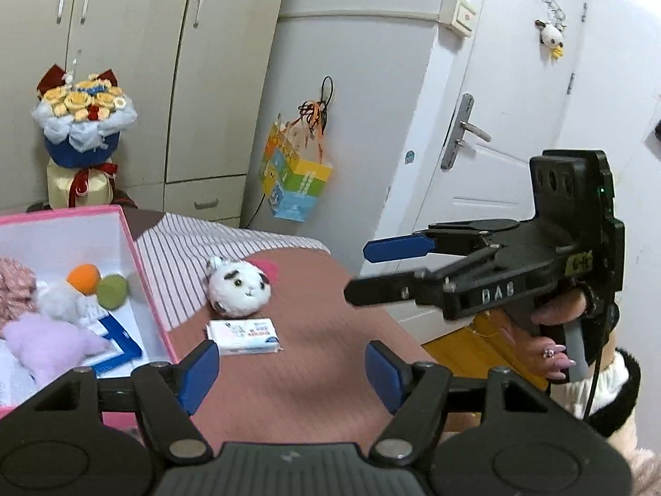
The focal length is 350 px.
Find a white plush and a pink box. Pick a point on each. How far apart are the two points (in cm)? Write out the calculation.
White plush: at (238, 287), depth ≈ 41.9 cm
Pink box: at (53, 241), depth ≈ 38.4 cm
Gap across the image ≈ 25.4 cm
Depth gap = 41.9 - 38.4 = 3.5 cm
Distance = √(gap across the image² + depth gap²) = √(25.4² + 3.5²) = 25.6 cm
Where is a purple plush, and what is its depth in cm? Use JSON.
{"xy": [48, 347], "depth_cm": 26.4}
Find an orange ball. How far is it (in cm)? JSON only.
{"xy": [84, 277], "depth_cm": 39.9}
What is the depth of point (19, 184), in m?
0.80
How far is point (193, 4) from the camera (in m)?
0.82
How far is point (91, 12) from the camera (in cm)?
65.9
